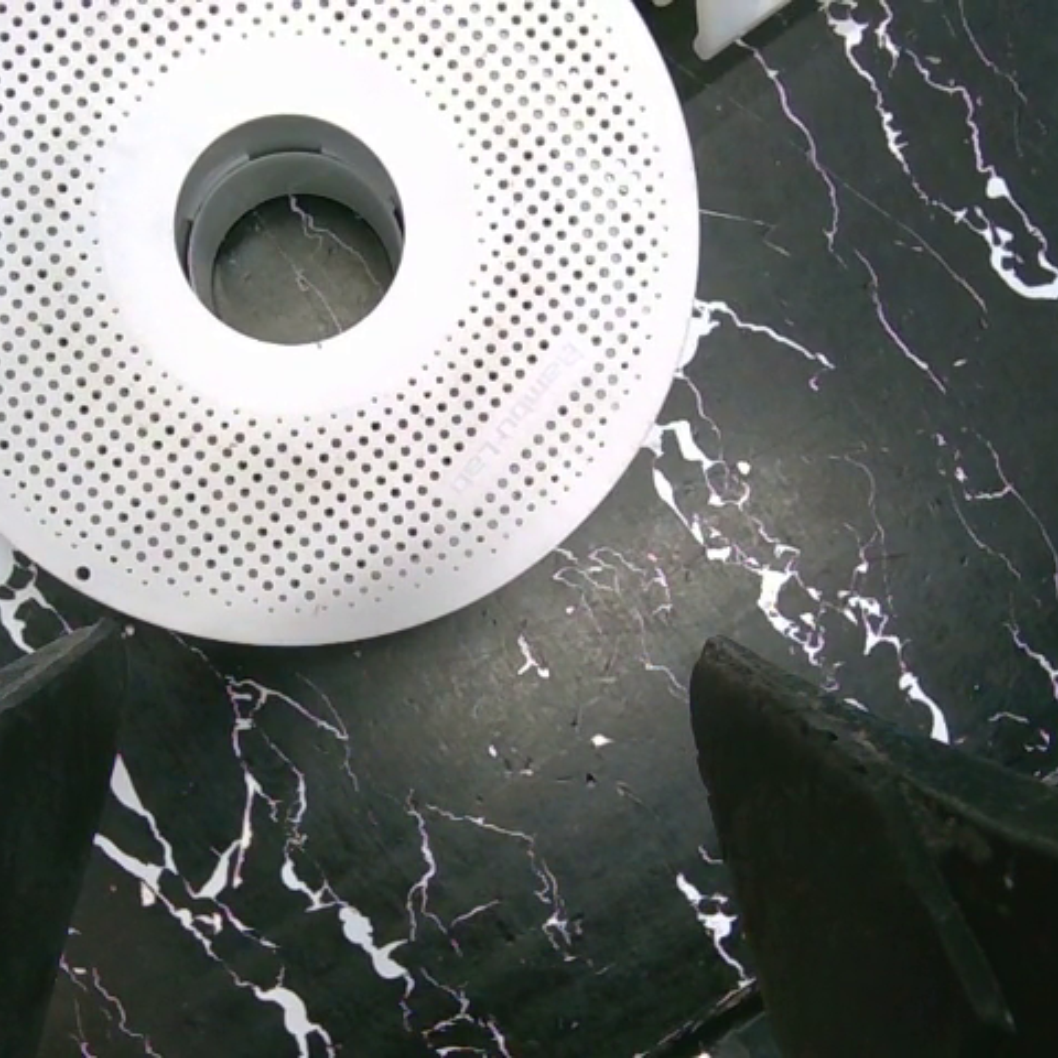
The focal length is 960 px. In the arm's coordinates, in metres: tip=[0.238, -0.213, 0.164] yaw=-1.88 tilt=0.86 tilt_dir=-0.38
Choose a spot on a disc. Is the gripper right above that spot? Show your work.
Disc: pixel (492, 397)
Where the gripper would land: (379, 605)
Error right in the image ≈ 0.027 m
Error up in the image ≈ 0.051 m
Image right, in the arm's axes = (cos(yaw), sin(yaw)) = (cos(-1.88), sin(-1.88)) = (-0.304, -0.953)
Image up, in the arm's axes = (-sin(yaw), cos(yaw)) = (0.953, -0.304)
Move = error right × image right + error up × image up = 0.027 × (-0.304, -0.953) + 0.051 × (0.953, -0.304) = (0.040, -0.041) m
New position = tip + move = (0.238, -0.213) + (0.040, -0.041) = (0.278, -0.254) m
Length of the move = √(0.040² + (-0.041)²) = 0.057 m
Lined up (within 0.02 m)? 0.057 ≥ 0.02, so no
